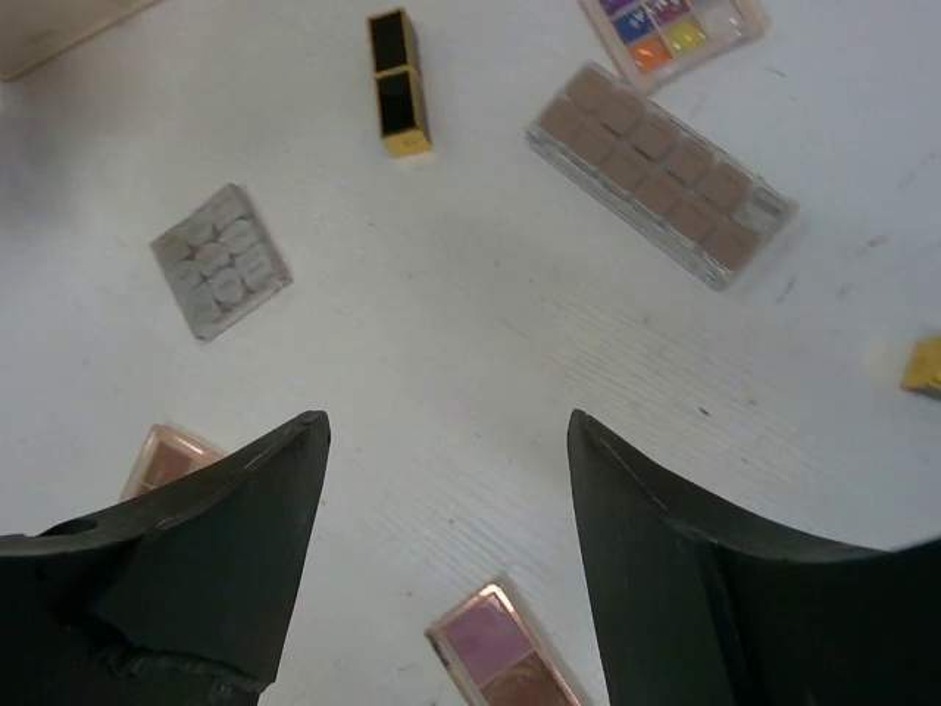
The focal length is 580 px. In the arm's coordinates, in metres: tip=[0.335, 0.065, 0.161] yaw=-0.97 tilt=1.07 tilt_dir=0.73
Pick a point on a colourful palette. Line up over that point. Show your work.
Colourful palette: at (491, 653)
Where the gripper would land: (522, 441)
Gap right in the image ≈ -0.015 m
Gap up in the image ≈ -0.101 m
Image right, in the arm's axes = (cos(yaw), sin(yaw)) = (cos(-0.97), sin(-0.97)) = (0.565, -0.825)
Image up, in the arm's axes = (-sin(yaw), cos(yaw)) = (0.825, 0.565)
Move = gap right × image right + gap up × image up = -0.015 × (0.565, -0.825) + (-0.101) × (0.825, 0.565) = (-0.092, -0.045) m
Goal = tip + move = (0.335, 0.065) + (-0.092, -0.045) = (0.243, 0.020) m
Length of the move = √((-0.092)² + (-0.045)²) = 0.102 m
Lined up before moving (within 0.02 m)? 0.102 ≥ 0.02, so no
